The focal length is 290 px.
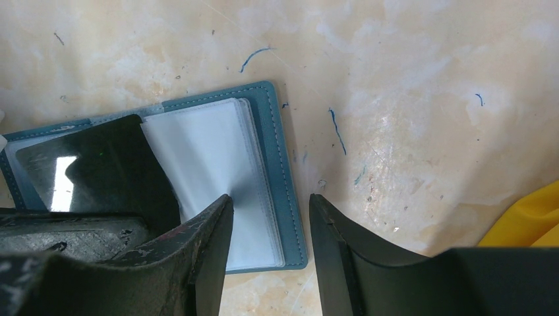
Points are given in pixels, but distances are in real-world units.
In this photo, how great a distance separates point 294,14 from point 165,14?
0.06 meters

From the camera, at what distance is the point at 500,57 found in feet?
0.41

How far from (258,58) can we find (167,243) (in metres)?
0.10

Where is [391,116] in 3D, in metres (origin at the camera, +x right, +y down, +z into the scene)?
(0.054, -0.021, 0.138)

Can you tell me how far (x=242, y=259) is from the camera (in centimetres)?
16.5

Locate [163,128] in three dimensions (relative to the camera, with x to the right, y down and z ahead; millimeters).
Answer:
(-61, -16, 148)

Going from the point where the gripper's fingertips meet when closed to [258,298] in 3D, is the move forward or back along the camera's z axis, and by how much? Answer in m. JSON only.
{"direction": "forward", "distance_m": 0.025}

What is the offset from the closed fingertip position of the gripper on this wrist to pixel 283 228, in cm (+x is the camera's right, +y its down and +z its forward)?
(0.6, 1.7, 0.9)

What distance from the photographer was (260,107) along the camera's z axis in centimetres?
14.2

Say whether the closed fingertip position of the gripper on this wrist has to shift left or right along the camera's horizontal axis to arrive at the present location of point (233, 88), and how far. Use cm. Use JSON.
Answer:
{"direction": "left", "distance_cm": 1.9}

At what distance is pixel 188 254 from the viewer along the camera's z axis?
7.5 cm

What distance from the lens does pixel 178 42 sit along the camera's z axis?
0.462 ft

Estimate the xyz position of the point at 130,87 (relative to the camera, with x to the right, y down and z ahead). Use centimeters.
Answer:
(-7.9, -3.8, 15.0)

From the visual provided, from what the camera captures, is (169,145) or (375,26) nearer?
(375,26)

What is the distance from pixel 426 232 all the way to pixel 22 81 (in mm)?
235

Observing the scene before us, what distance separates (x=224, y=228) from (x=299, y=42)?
0.09 m

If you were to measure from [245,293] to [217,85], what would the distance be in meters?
0.12

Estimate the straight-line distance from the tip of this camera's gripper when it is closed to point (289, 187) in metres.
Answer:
0.01

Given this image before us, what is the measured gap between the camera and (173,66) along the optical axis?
144 millimetres

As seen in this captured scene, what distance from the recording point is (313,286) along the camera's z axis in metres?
0.17

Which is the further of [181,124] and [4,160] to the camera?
[4,160]

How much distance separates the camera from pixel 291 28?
13.3 centimetres

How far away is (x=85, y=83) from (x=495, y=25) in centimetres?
20.2

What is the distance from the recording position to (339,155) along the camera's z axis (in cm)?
14.5

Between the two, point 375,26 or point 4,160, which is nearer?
point 375,26
